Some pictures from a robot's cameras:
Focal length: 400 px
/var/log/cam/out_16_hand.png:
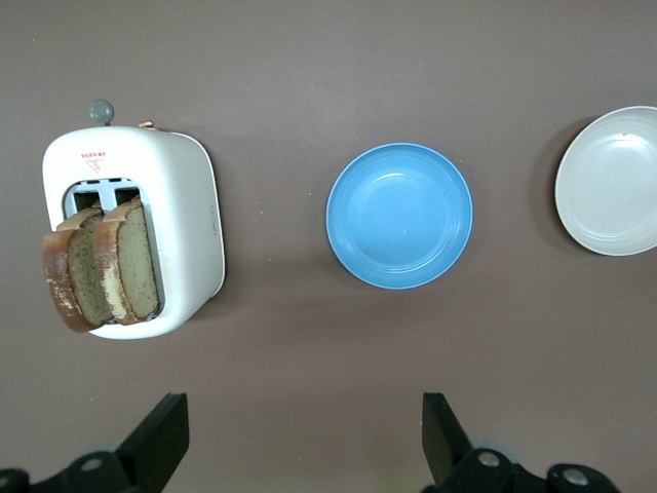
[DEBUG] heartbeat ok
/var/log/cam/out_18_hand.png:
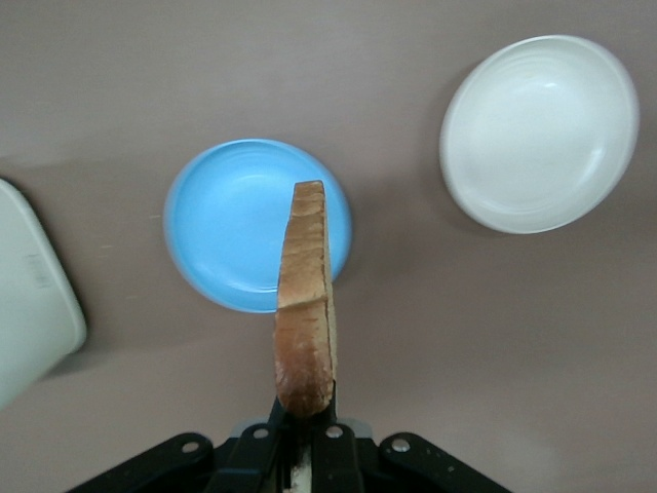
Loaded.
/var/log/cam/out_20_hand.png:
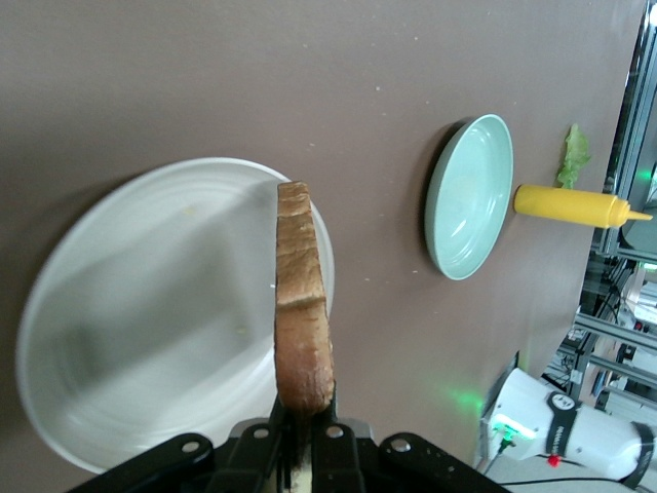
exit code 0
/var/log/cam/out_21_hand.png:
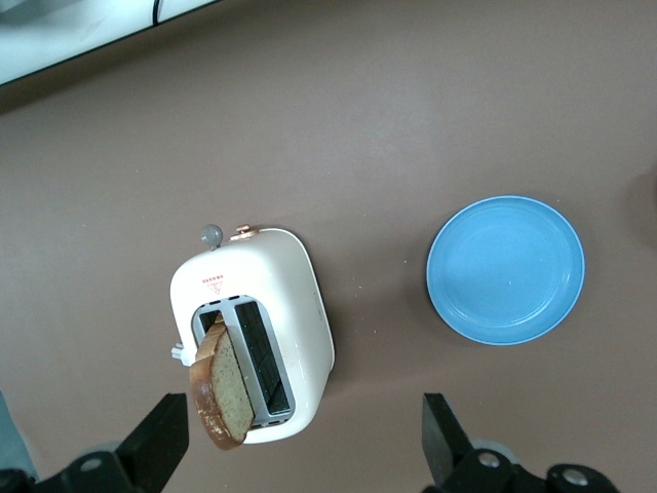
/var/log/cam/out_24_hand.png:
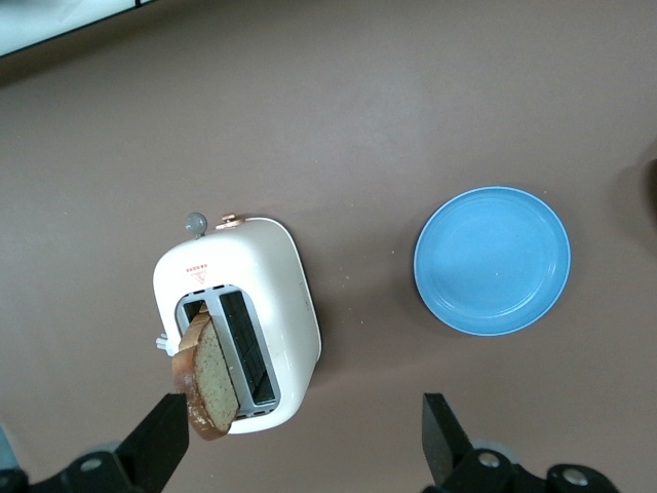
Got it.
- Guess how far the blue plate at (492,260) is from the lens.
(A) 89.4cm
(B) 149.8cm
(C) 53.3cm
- C
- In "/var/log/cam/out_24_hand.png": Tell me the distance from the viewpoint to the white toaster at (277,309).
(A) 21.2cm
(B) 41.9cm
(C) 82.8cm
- B
